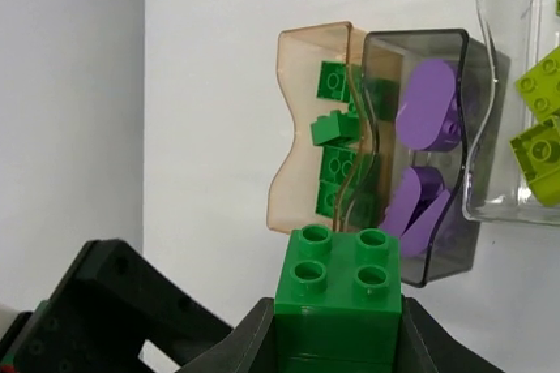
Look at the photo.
Would the lime brick @ (548, 154) be cut away before the middle if you cropped the photo bit by bit from its right side? Yes.
Turn this photo upside down. Is the lime brick @ (548, 154) then to the left or right of the gripper? Left.
